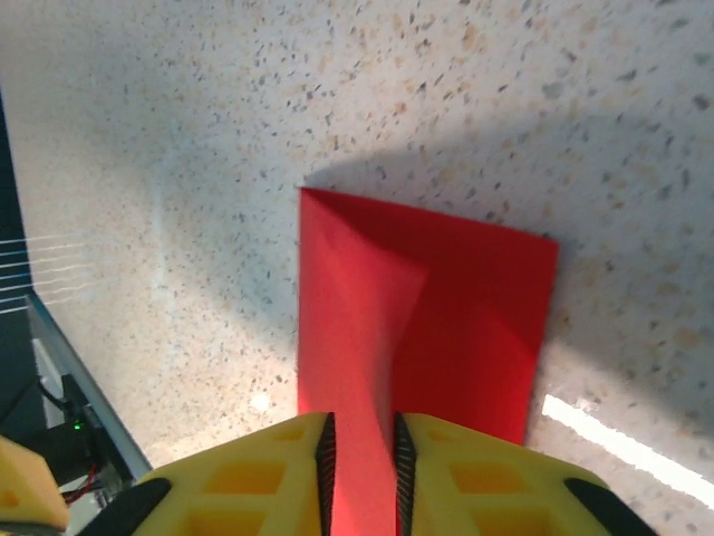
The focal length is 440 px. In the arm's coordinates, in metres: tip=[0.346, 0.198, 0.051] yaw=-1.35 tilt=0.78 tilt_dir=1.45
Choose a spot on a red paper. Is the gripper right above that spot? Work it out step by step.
Red paper: pixel (425, 304)
Where the gripper would land: (464, 371)
Error right in the picture ≈ -0.014 m
Error up in the picture ≈ 0.017 m
Picture right, in the arm's axes = (cos(yaw), sin(yaw)) = (cos(-1.35), sin(-1.35)) = (0.219, -0.976)
Picture up, in the arm's axes = (-sin(yaw), cos(yaw)) = (0.976, 0.219)
Move = error right · picture right + error up · picture up = -0.014 · (0.219, -0.976) + 0.017 · (0.976, 0.219) = (0.014, 0.017) m
Target = tip + move = (0.346, 0.198) + (0.014, 0.017) = (0.360, 0.215) m
Distance to move = √(0.014² + 0.017²) = 0.022 m
Lined up (within 0.02 m)? 0.022 ≥ 0.02, so no
